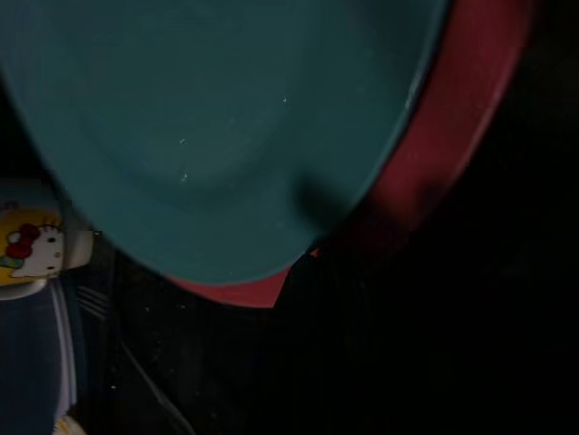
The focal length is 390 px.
Estimate depth: the point at (23,186). (Unit: inches) No need to be exact. Tell me briefly.
Answer:
Somewhere near 11 inches.
In this photo, does the teal plate at pixel (220,110) lie less than 1.9 inches from the point the shot was taken from? Return a boolean.
Answer:
False
Can you tell if the red-pink plate at pixel (459,120) is more than 4.9 inches away from the camera? Return a boolean.
Answer:
False
Is it the point at (167,15) or the point at (164,211) that's farther from the camera? Tell me briefly.
Answer:
The point at (164,211).
Depth reading at the point at (446,59) in inches? No need to be exact. Tell me briefly.
Answer:
That's 3 inches.
Next, the distance between the red-pink plate at pixel (459,120) and the teal plate at pixel (220,110). (Unit: inches) No need to be exact. Tell me briefly.
Answer:
Approximately 3 inches.
I need to know if the point at (338,34) is closer than 2 inches to the camera. Return a boolean.
Answer:
False
What's the distance between the point at (338,34) and the point at (279,297) in inches? No need to be exact. Tell me briefly.
Answer:
Just about 2 inches.
